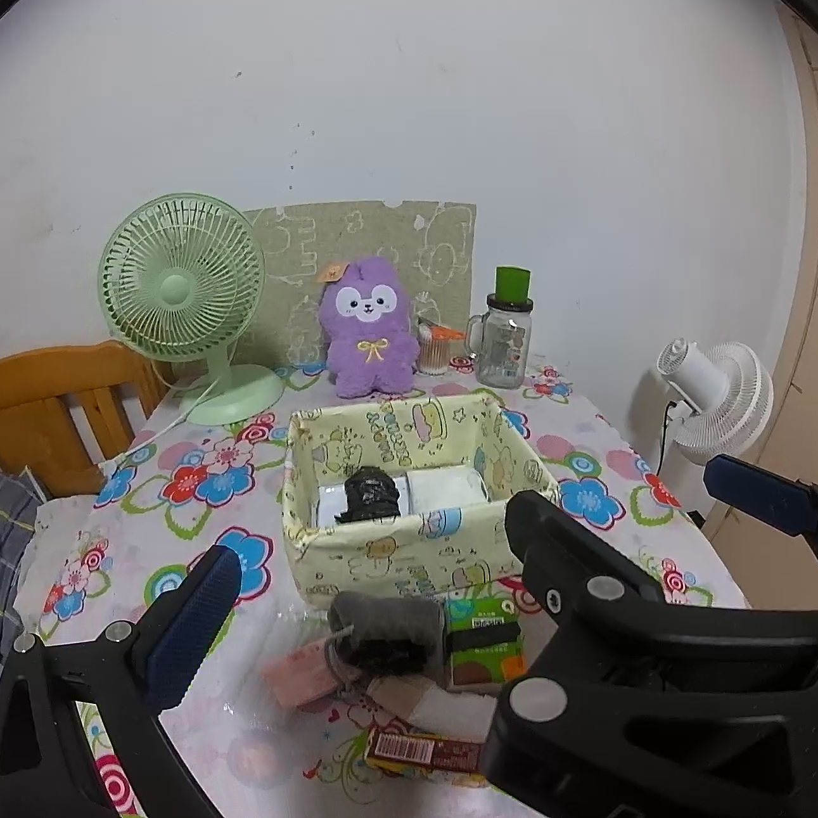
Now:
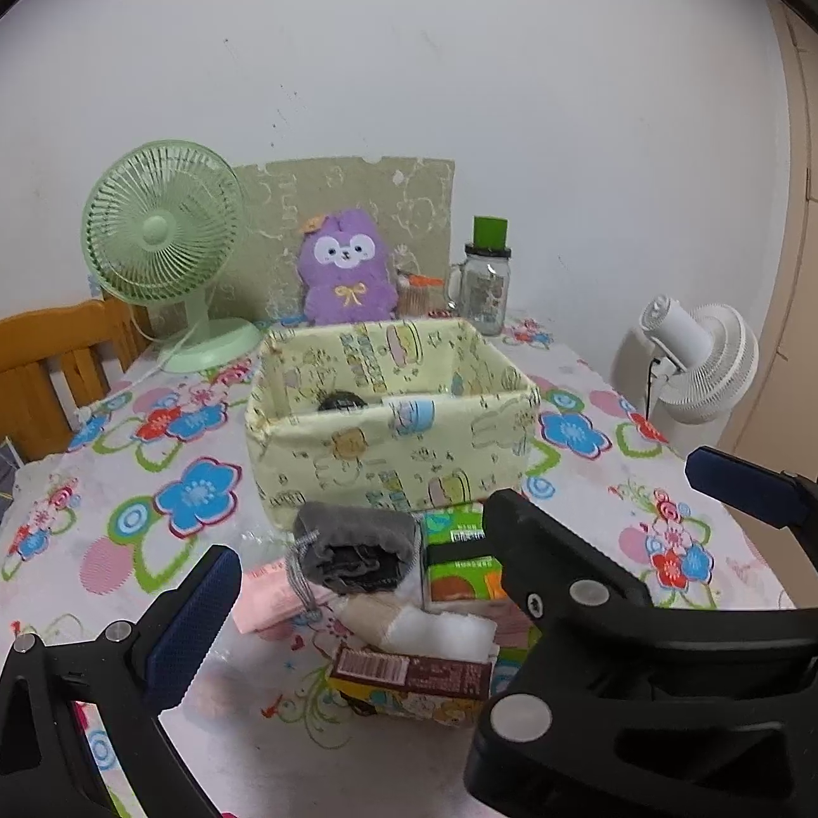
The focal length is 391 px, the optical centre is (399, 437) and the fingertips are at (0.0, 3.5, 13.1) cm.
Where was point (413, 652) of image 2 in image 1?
[437, 730]
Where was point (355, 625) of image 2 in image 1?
[385, 701]
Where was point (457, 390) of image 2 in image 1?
[479, 466]
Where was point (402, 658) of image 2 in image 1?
[429, 740]
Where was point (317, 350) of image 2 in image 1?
[344, 428]
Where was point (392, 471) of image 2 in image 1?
[420, 565]
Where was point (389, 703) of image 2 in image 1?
[417, 775]
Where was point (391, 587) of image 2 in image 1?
[418, 670]
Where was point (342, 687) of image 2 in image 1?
[378, 763]
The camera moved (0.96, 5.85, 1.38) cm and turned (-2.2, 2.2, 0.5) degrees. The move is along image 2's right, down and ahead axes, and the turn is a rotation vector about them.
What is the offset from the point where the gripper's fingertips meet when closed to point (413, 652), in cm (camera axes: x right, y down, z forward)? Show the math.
Same point in image 1: (437, 730)
Lens distortion: too large to triangulate
Depth by eye ≈ 19.4 cm
Right of the camera ≈ 0.7 cm
Down from the camera ≈ 11.9 cm
Offset = (right, down, depth) − fingertips = (0.7, 11.9, 19.4) − (0.0, 3.5, 13.1) = (0.7, 8.4, 6.3) cm
Would closing now pinch that exact spot? no
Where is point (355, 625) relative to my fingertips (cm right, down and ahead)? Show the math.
Same point in image 1: (385, 701)
Lens distortion: too large to triangulate
Depth by eye ≈ 21.0 cm
Right of the camera ≈ -2.6 cm
Down from the camera ≈ 11.0 cm
Offset = (right, down, depth) − fingertips = (-2.6, 11.0, 21.0) − (0.0, 3.5, 13.1) = (-2.6, 7.5, 7.9) cm
Would closing now pinch that exact spot? no
